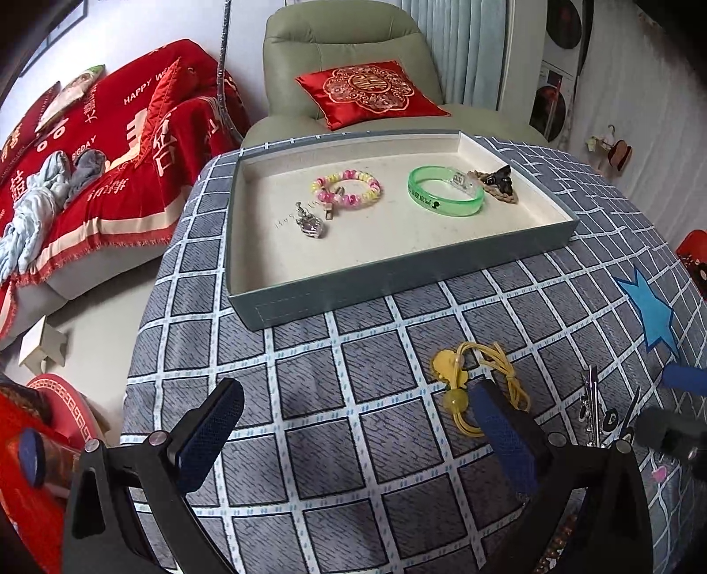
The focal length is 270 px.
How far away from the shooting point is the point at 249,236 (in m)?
0.209

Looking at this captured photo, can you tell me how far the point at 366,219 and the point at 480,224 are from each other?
10.2cm

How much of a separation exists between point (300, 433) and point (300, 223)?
157 mm

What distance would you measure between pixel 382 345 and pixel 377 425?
1.84 inches

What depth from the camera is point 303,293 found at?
0.147 m

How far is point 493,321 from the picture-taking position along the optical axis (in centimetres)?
16.2

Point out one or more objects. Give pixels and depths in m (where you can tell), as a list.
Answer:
- green armchair (345, 39)
- green bangle (444, 190)
- silver pendant (309, 221): 0.211 m
- red blanket (111, 154)
- charm (446, 366): 0.138 m
- pink-and-yellow bead bracelet (350, 187)

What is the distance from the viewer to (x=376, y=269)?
0.150m

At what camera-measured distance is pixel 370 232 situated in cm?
20.9

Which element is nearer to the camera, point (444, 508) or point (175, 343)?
point (444, 508)

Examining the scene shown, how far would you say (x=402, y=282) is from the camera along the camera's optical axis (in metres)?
0.169

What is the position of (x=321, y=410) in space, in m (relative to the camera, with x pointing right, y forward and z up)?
(-0.018, 0.131, -0.056)

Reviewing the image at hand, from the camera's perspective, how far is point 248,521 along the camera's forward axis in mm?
95

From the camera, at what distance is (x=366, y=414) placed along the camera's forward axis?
0.429 ft

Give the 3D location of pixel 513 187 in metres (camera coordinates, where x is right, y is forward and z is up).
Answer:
(0.179, 0.256, 0.132)

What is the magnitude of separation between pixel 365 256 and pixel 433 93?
1.259 m

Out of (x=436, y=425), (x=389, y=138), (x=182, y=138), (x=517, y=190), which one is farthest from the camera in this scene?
(x=182, y=138)

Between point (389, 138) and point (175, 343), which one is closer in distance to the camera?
point (175, 343)
